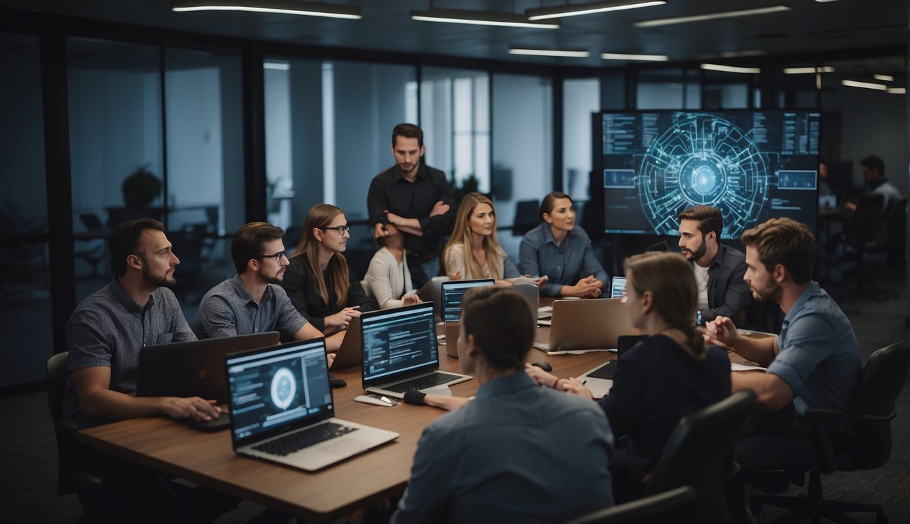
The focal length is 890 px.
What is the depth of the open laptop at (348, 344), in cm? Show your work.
Endpoints: (353, 317), (353, 366)
Actual span ≈ 20.9 cm
Span in the image = 366 − 317 = 49 px
Distance = focal length × actual span ÷ span in the image = 890 × 20.9 ÷ 49 = 379.6 cm
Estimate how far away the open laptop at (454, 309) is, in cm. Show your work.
Endpoints: (488, 278), (449, 356)
Actual span ≈ 42.3 cm
Span in the image = √((488 − 449)² + (356 − 278)²) = 87 px
Distance = focal length × actual span ÷ span in the image = 890 × 42.3 ÷ 87 = 432.7 cm
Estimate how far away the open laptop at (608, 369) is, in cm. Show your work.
Endpoints: (644, 335), (589, 390)
Actual span ≈ 31.0 cm
Span in the image = √((644 − 589)² + (390 − 335)²) = 78 px
Distance = focal length × actual span ÷ span in the image = 890 × 31.0 ÷ 78 = 353.7 cm
